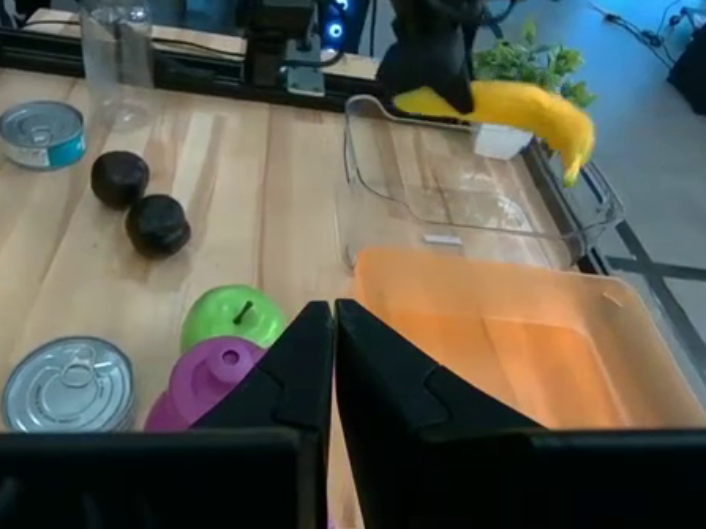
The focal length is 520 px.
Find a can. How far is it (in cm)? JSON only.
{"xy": [68, 389], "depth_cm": 35.1}
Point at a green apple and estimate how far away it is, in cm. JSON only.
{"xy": [234, 310], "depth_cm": 36.9}
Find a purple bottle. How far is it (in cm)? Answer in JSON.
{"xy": [217, 363], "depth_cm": 19.6}
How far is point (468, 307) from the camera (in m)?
0.48
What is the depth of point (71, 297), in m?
0.44
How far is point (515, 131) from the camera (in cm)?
64.5
